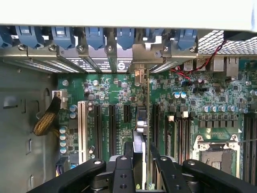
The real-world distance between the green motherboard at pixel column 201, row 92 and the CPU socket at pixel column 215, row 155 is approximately 3.8 inches.
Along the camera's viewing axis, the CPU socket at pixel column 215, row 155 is 9.3 inches out.
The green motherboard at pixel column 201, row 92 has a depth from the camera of 9.1 inches.
